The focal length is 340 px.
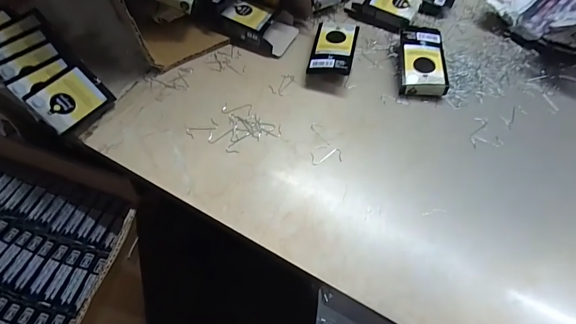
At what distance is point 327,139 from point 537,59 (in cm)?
31.4

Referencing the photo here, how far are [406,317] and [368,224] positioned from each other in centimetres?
9.0

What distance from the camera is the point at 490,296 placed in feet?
0.990

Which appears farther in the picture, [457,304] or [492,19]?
[492,19]

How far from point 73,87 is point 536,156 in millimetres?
517

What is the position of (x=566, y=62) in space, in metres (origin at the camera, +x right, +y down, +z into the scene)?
(0.369, -0.132, 0.447)

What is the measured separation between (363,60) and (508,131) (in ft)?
0.642

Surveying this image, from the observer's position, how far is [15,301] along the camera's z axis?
1.379 ft

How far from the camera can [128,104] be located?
429 mm

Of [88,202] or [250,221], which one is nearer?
[250,221]

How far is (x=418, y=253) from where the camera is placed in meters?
0.323

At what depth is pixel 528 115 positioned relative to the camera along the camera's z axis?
405 mm

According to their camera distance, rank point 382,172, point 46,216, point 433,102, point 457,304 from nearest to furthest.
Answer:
point 457,304, point 382,172, point 433,102, point 46,216

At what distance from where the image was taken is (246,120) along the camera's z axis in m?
0.410

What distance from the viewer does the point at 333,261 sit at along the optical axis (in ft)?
1.060

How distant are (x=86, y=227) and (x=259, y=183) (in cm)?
26.4

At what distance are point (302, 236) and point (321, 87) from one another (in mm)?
197

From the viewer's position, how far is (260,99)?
0.427m

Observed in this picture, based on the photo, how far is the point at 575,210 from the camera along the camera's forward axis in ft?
1.110

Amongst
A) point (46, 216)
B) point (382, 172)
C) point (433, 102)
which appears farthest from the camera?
point (46, 216)

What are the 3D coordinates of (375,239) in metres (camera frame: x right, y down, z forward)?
(0.086, 0.075, 0.334)

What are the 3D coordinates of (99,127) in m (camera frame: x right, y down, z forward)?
(-0.221, -0.041, 0.411)

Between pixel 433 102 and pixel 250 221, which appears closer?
pixel 250 221
